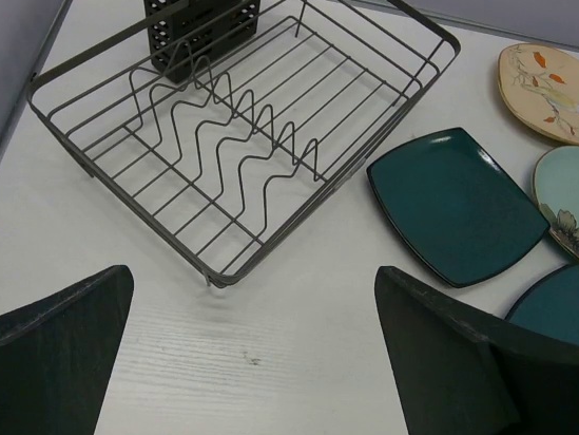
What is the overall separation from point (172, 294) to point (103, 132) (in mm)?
206

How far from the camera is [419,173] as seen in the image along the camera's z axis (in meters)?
0.501

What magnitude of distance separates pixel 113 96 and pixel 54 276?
226mm

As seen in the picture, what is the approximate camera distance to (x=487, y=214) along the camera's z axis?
19.48 inches

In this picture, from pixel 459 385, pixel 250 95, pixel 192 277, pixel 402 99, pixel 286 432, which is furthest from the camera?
pixel 402 99

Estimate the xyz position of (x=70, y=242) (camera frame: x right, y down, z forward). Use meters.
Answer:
(-0.215, 0.024, 0.392)

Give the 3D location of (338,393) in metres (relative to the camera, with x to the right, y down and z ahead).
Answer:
(0.045, 0.163, 0.380)

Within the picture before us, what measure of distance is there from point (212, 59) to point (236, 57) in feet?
0.115

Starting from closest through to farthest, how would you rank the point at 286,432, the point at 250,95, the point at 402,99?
the point at 286,432 → the point at 250,95 → the point at 402,99

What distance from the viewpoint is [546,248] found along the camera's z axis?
508 mm

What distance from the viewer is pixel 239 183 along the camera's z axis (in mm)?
453

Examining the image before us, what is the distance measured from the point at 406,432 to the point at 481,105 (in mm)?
459

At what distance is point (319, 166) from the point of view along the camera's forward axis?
0.498m

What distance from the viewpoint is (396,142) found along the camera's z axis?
21.30 inches

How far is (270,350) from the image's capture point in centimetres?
38.6

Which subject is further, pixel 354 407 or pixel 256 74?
pixel 256 74

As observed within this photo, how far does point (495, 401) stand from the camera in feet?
0.240

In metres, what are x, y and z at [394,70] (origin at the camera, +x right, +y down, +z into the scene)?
(0.152, -0.212, 0.604)

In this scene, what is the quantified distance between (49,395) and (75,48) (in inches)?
21.13

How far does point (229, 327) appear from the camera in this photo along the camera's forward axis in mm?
387

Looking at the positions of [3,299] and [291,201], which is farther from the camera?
[291,201]

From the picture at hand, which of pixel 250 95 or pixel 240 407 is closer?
pixel 240 407

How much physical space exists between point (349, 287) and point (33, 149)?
37.0cm
